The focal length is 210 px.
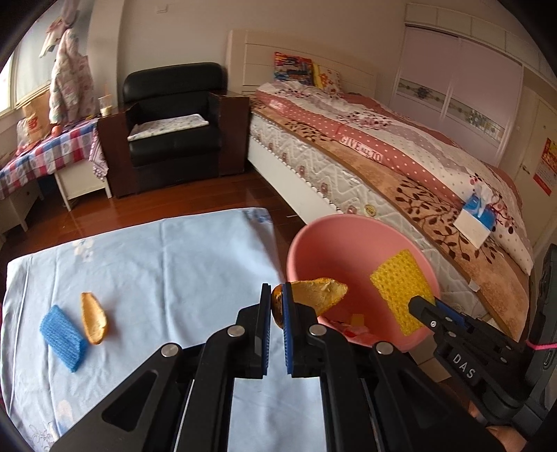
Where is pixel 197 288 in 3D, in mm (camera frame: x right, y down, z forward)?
(-98, 64, 245)

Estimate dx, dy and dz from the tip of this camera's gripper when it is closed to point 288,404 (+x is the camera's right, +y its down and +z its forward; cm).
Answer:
(1.0, 12.7, 2.9)

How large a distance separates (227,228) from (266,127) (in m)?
0.959

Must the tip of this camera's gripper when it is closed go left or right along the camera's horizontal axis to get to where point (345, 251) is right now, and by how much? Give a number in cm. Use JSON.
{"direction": "right", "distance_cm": 12.3}

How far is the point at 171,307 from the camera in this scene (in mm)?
220

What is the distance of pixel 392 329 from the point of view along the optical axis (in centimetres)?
30.5

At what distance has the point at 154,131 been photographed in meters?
0.968

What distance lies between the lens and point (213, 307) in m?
0.230

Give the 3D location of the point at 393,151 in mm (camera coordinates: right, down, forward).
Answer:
(354, -260, 552)

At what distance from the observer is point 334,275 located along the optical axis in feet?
1.321

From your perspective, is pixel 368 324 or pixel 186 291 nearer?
pixel 186 291

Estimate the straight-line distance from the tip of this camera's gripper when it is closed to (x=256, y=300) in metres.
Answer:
0.124

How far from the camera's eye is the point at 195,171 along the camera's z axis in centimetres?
122.8

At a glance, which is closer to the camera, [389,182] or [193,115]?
[389,182]

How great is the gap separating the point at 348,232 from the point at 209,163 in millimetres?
1146

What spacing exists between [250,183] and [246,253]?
3.765 ft

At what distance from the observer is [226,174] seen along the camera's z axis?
136.1 centimetres

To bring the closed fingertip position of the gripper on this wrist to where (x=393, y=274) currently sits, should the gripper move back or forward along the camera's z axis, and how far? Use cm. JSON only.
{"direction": "forward", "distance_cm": 5.8}

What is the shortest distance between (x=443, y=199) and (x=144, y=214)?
1.350m

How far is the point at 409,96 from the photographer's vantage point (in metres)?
2.035

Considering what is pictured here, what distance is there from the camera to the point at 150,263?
0.843ft

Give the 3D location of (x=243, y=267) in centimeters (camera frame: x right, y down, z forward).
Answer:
(-4.5, 4.0, 27.6)

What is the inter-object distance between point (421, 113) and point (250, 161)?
2.431m

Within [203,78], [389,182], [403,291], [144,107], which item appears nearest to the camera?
[403,291]

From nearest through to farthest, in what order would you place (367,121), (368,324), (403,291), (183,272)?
1. (403,291)
2. (183,272)
3. (368,324)
4. (367,121)

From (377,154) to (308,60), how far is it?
1597 millimetres

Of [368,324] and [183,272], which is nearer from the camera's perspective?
[183,272]
